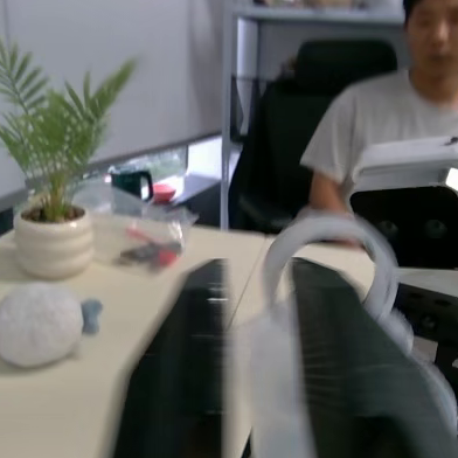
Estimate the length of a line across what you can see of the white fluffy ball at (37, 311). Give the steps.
Physical size ≈ 7.1 cm
Edge pixels: (37, 283), (37, 365)
Size in the image = 365 − 283 = 82 px
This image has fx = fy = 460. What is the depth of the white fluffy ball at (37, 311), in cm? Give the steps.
Depth = focal length × physical size ÷ size in the image = 460 × 7.1 ÷ 82 = 39.8 cm
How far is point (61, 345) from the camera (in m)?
0.400
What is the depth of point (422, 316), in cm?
17.0
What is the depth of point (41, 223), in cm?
53.5
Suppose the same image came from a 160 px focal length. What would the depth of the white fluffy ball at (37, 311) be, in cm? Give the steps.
Depth = focal length × physical size ÷ size in the image = 160 × 7.1 ÷ 82 = 13.9 cm
